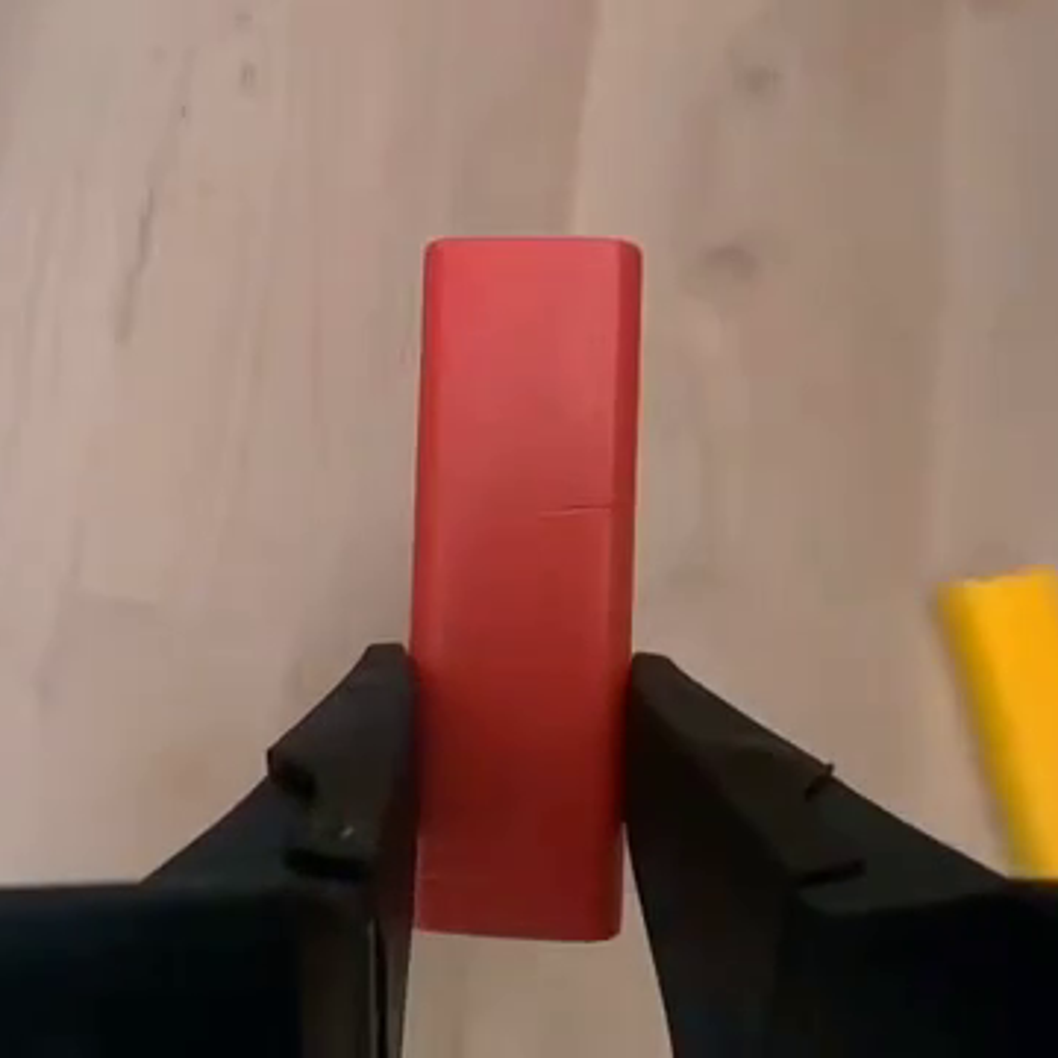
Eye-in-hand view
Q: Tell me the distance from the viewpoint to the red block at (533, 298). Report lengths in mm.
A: 103 millimetres
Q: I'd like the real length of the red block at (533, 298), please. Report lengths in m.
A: 0.073 metres
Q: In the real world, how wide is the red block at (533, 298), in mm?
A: 23 millimetres
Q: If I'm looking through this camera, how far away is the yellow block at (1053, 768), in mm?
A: 198 millimetres
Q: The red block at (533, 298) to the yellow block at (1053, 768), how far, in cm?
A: 16.8 centimetres
